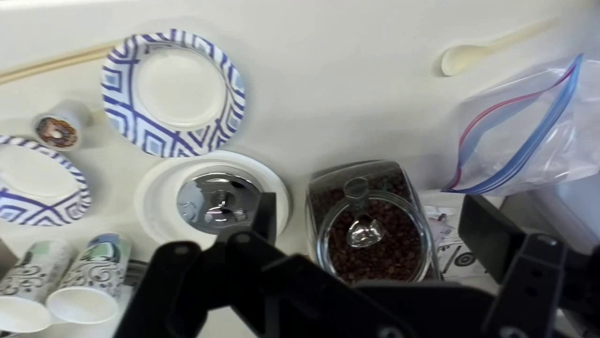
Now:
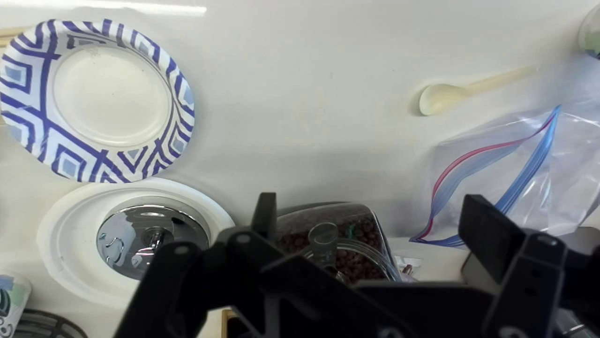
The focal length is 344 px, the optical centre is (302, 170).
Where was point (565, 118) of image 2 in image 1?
[590, 65]
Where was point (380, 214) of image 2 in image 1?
[409, 168]
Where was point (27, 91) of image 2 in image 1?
[120, 91]
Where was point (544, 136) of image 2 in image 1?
[565, 86]
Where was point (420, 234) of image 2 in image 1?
[450, 184]
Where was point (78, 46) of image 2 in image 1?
[152, 51]
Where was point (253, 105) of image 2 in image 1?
[292, 82]
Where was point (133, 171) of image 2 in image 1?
[201, 146]
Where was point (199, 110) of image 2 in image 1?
[249, 91]
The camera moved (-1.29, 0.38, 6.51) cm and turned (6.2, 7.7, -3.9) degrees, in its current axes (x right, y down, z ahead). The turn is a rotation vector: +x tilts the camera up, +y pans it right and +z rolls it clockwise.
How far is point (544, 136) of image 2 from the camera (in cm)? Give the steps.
In image 1: (565, 86)
Lens distortion: small
Corrected for the turn = (565, 86) rotated by (-6.2, -7.7, 3.9) degrees = (498, 145)
Shift in x = 498 − 544 = -46 px
Pixels from centre = 498 − 302 = 196 px
Depth = (focal length × move right − pixels from centre × move ahead) ÷ shift = (344 × (-1.29) − 196 × 6.51) ÷ (-46) = (-443.76 − 1275.96) ÷ (-46) = -1719.72 ÷ (-46) = 37.4 cm
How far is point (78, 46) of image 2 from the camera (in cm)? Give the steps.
In image 1: (152, 51)
Lens distortion: small
Corrected for the turn = (152, 51) rotated by (-6.2, -7.7, 3.9) degrees = (107, 73)
Shift in x = 107 − 78 = 29 px
Pixels from centre = 107 − 302 = -195 px
Depth = (focal length × move right − pixels from centre × move ahead) ÷ shift = (344 × (-1.29) − (-195) × 6.51) ÷ 29 = (-443.76 − (-1269.45)) ÷ 29 = 825.69 ÷ 29 = 28.5 cm
